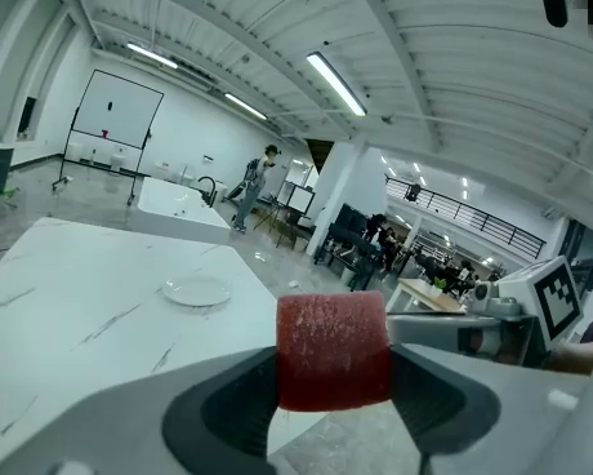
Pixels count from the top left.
Distance of the plate at pixel <197, 293> relative to the point at <226, 155>?
Options: 3.03m | 10.01m | 5.51m
Answer: 5.51m
How far into the scene is the point at <221, 81>, counting from the camera?
Options: 3.98m | 2.03m | 1.03m
Answer: 3.98m
Would you say the plate at pixel <197, 293> is behind the point at <338, 316>, depth-wise, from the camera's view?
Options: Yes | No
Answer: Yes
What is the depth value of the point at <231, 269>?
Options: 1.40m | 0.66m
Answer: 0.66m
Who's farther from the camera here, the point at <349, 69> or the point at <226, 155>?
Options: the point at <349, 69> | the point at <226, 155>
Answer: the point at <226, 155>
